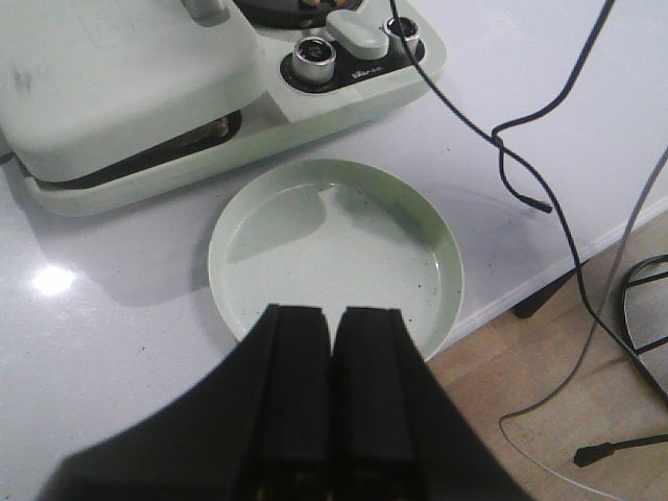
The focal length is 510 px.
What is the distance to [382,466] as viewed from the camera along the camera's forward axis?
6.8cm

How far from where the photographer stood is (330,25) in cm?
39.8

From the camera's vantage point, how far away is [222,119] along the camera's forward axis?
0.350 meters

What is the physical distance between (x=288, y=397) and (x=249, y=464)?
0.050 feet

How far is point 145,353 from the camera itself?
1.099 ft

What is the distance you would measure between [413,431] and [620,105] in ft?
1.881

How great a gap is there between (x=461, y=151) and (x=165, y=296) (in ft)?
0.947

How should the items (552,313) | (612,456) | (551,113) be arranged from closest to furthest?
(551,113) → (612,456) → (552,313)

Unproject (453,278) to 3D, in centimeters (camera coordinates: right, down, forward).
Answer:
(8.9, 3.8, 38.4)

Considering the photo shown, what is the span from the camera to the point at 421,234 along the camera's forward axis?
410 millimetres

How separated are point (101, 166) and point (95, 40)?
80mm

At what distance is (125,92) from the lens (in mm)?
306

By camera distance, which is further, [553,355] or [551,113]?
[553,355]

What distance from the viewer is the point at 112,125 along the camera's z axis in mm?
302

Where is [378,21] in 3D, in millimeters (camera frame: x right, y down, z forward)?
(39, -185, 461)

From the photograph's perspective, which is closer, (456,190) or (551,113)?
(456,190)

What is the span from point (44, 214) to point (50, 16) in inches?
5.39

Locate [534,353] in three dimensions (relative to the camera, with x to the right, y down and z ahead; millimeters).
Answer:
(486, 306, 1250)

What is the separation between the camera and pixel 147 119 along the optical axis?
0.310m

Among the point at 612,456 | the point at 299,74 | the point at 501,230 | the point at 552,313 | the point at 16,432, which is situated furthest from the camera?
the point at 552,313

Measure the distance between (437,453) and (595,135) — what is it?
0.522m

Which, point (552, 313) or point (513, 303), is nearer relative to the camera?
point (513, 303)

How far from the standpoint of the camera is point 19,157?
0.300m
